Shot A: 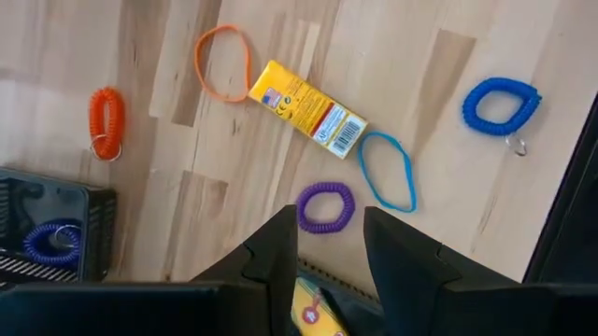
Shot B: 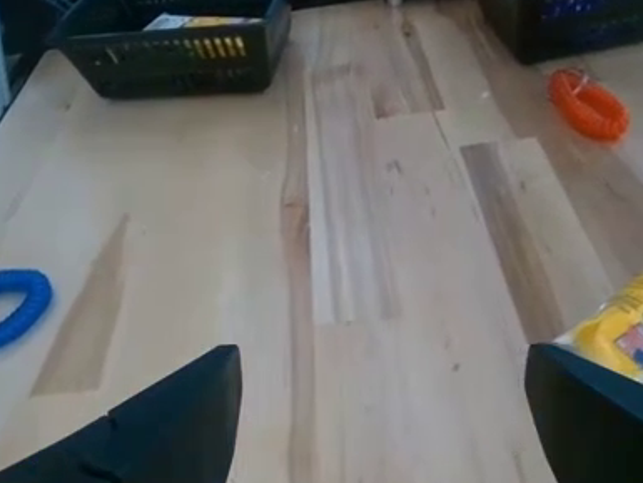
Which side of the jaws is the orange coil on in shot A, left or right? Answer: Left
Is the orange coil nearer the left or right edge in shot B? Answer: Right
